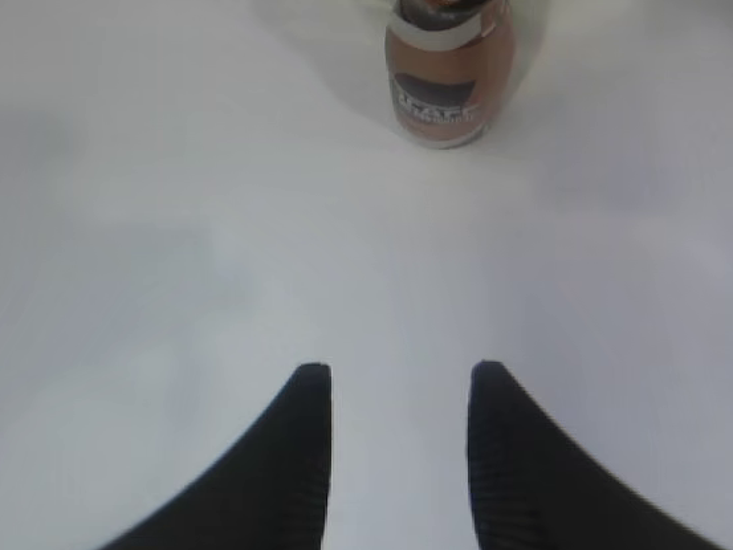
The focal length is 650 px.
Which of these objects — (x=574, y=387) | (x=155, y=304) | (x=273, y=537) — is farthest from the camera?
(x=155, y=304)

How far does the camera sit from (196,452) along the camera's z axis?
35.0 centimetres

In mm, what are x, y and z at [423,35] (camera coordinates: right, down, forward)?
(22, -91, 243)

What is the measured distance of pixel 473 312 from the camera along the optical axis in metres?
0.34

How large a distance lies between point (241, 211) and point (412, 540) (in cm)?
19.3

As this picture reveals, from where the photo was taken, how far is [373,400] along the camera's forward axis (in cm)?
34.3

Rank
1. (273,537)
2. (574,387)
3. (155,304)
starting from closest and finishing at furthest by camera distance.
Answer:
(273,537) < (574,387) < (155,304)

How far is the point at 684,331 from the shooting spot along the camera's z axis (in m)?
0.33

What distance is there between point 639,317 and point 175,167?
26.3 centimetres

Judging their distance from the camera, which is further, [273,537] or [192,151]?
[192,151]

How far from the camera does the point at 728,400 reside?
1.065 ft

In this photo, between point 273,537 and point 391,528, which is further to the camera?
point 391,528

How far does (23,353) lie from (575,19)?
0.35m

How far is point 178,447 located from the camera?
1.153ft

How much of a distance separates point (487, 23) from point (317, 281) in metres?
0.17

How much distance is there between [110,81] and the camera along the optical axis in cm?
37.7

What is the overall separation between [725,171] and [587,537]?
12.76 inches

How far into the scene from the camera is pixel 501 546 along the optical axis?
0.308ft

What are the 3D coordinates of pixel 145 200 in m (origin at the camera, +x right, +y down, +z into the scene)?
(-0.123, -0.042, 0.368)

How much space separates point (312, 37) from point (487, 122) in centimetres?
11.8

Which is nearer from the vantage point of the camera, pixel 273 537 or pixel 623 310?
pixel 273 537

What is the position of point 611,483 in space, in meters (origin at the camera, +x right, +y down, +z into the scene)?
(0.030, 0.025, 0.081)

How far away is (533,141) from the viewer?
1.142 feet
